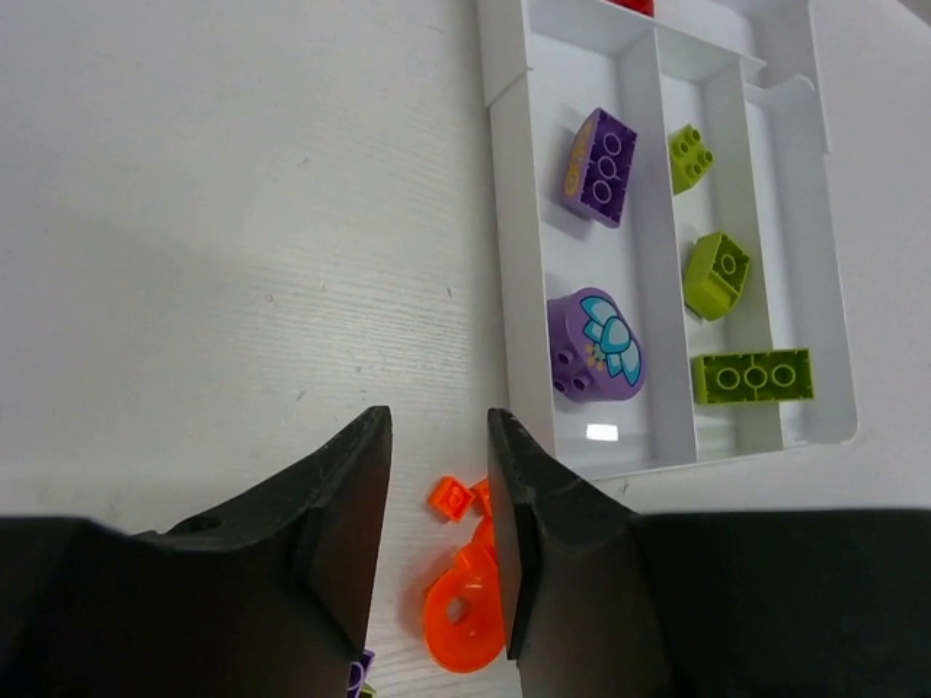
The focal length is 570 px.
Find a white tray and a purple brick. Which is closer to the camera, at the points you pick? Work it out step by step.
White tray: pixel (725, 66), depth ≈ 38.4 cm
Purple brick: pixel (602, 146), depth ≈ 32.2 cm
Comparison: 32.2 < 38.4
Answer: purple brick
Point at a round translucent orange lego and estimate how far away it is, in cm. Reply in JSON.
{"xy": [463, 621], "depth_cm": 26.2}
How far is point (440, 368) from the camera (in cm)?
28.5
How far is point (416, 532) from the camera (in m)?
0.268
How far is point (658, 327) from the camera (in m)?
0.340
